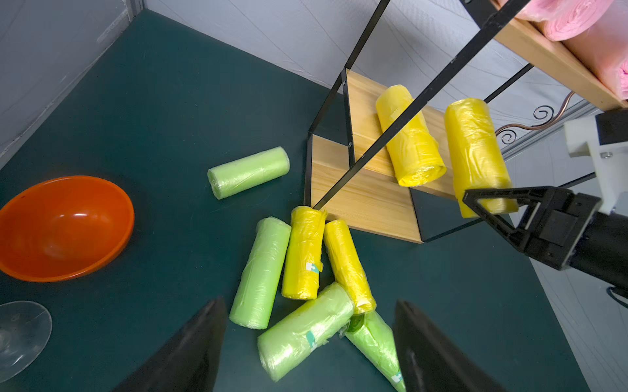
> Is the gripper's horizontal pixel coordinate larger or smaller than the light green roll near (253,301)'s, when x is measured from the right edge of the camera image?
smaller
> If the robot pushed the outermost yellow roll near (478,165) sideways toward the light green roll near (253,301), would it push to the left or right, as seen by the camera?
left
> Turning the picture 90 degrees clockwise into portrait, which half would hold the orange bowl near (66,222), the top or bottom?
top
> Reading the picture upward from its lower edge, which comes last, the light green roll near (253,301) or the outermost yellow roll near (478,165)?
the outermost yellow roll
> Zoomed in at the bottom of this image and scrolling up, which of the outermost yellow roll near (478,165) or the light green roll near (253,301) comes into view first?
the light green roll
